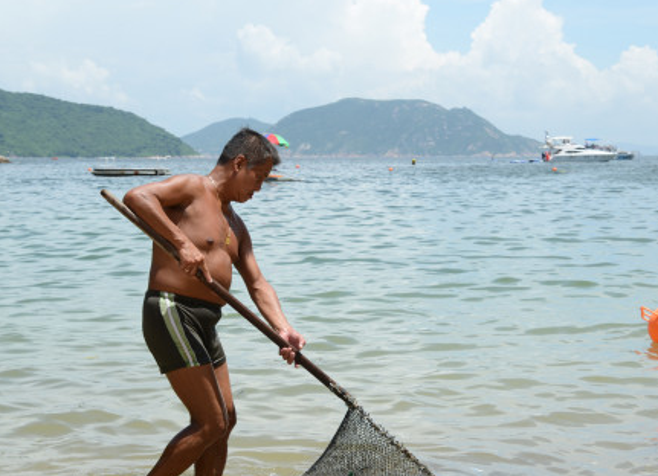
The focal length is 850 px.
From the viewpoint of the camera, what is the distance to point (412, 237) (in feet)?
65.0

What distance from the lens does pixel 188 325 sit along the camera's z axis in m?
4.36

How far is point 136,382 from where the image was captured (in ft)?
24.3

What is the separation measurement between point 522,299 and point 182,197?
24.8ft

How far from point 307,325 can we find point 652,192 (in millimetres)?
33682

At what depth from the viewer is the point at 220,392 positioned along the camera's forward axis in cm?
461

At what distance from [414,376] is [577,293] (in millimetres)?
4664

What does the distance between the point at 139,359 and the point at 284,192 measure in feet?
129

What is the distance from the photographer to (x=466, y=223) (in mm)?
23498

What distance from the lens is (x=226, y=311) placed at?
10.7 meters

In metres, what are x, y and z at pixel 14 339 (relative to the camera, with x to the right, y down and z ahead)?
(-3.30, 1.07, 9.10)

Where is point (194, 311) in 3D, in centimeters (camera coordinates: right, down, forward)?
(-69, 38, 439)

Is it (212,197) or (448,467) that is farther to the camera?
(448,467)

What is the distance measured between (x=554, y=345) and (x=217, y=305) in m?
4.92

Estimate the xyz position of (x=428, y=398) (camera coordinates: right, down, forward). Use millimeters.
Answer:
(802, 1300, 6832)

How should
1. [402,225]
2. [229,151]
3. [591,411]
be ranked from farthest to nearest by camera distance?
1. [402,225]
2. [591,411]
3. [229,151]

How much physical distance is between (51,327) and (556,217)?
18390 mm

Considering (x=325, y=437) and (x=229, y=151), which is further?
(x=325, y=437)

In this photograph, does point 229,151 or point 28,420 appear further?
point 28,420

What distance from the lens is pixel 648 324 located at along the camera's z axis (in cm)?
889

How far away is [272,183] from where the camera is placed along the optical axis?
5760 cm

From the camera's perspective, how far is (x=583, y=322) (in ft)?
31.1

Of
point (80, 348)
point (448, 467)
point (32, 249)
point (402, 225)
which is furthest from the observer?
point (402, 225)
